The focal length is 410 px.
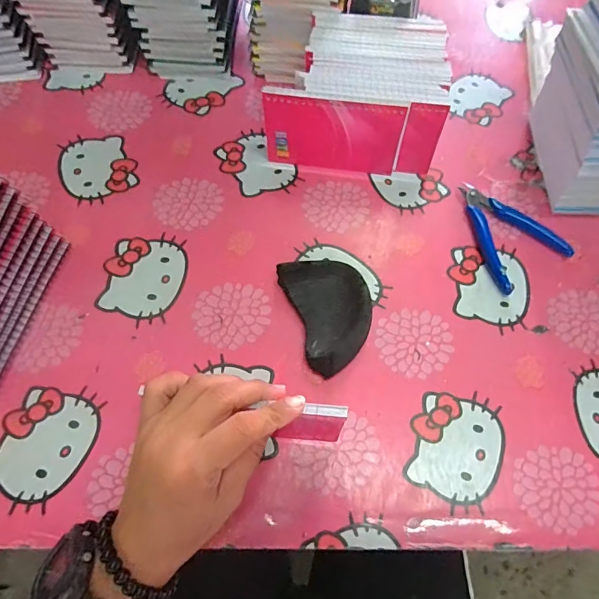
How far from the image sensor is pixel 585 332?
1.167ft

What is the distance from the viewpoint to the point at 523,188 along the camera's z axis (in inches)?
16.70

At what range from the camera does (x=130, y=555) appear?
0.231 metres

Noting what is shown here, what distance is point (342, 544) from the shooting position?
0.967ft

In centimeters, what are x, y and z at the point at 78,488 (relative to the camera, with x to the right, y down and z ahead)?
(-16.4, 14.1, 31.7)

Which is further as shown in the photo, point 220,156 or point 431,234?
point 220,156

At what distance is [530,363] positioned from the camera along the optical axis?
345 millimetres

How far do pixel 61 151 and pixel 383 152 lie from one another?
13.11 inches

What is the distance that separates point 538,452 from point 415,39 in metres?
0.394

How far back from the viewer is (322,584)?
447mm

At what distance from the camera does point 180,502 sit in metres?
0.216

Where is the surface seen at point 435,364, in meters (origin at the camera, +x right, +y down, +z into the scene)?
(0.118, 0.056, 0.348)

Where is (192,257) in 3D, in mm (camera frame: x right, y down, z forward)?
(-99, -39, 397)

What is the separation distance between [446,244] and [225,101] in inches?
11.66

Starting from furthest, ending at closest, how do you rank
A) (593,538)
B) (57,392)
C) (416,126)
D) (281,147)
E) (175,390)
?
(281,147), (416,126), (57,392), (593,538), (175,390)

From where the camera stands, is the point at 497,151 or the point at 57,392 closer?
the point at 57,392

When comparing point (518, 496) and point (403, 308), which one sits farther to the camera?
point (403, 308)

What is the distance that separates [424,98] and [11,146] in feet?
1.374

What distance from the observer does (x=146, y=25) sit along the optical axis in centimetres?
45.4

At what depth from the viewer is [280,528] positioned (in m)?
0.300

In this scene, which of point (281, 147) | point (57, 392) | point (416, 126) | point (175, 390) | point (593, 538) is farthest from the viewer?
point (281, 147)

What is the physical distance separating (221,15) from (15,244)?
0.303 m

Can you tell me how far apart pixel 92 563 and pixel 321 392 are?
184 mm
